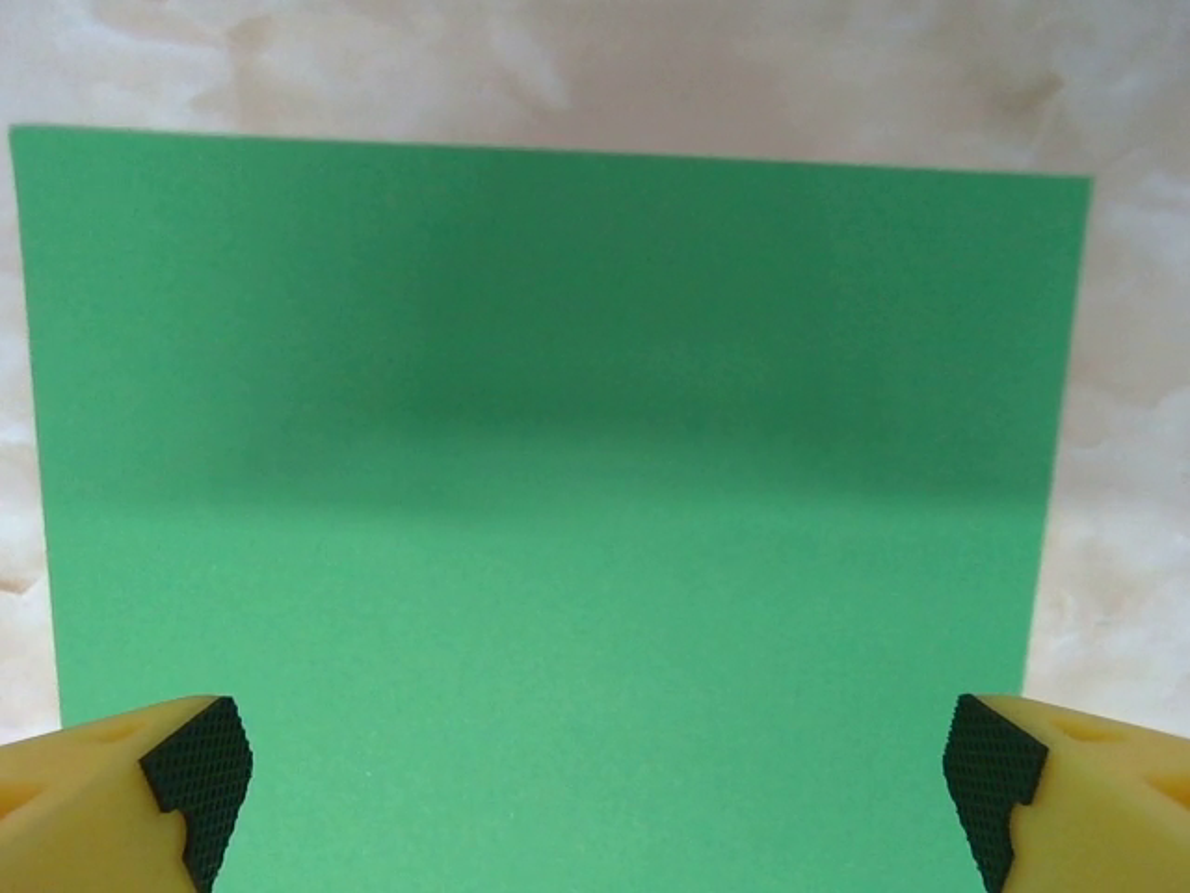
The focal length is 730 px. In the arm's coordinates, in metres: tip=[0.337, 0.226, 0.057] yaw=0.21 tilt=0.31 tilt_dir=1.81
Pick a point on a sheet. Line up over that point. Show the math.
Sheet: pixel (558, 466)
Spot straight below the gripper: (600, 603)
Offset right in the image ≈ -0.008 m
Offset up in the image ≈ 0.027 m
Image right, in the arm's axes = (cos(yaw), sin(yaw)) = (cos(0.21), sin(0.21)) = (0.978, 0.208)
Image up, in the arm's axes = (-sin(yaw), cos(yaw)) = (-0.208, 0.978)
Move = offset right × image right + offset up × image up = -0.008 × (0.978, 0.208) + 0.027 × (-0.208, 0.978) = (-0.013, 0.025) m
Goal = tip + move = (0.337, 0.226) + (-0.013, 0.025) = (0.324, 0.251) m
Length of the move = √((-0.013)² + 0.025²) = 0.028 m
Already lined up (within 0.02 m)? 0.028 ≥ 0.02, so no
